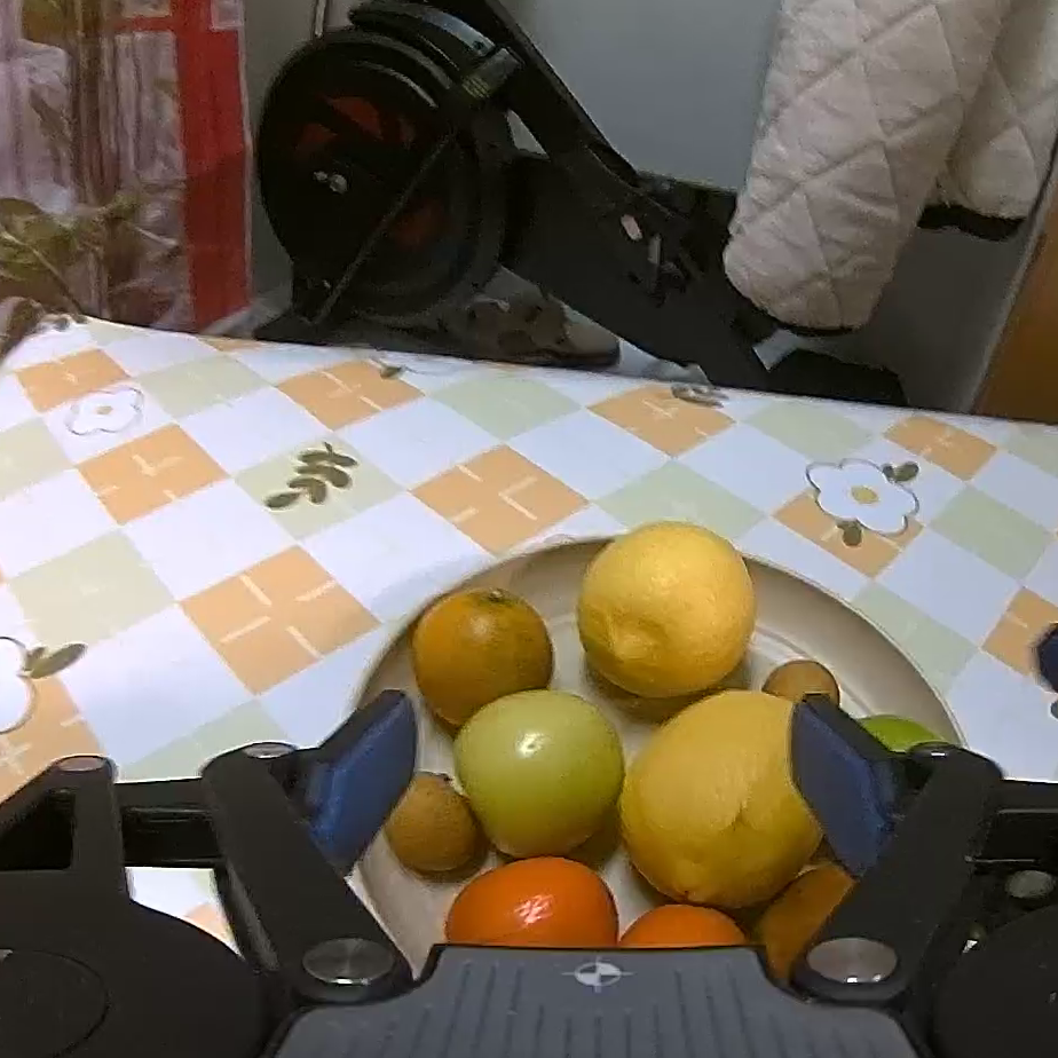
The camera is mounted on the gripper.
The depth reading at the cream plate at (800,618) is 0.305m.
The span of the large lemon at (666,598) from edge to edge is 0.055m.
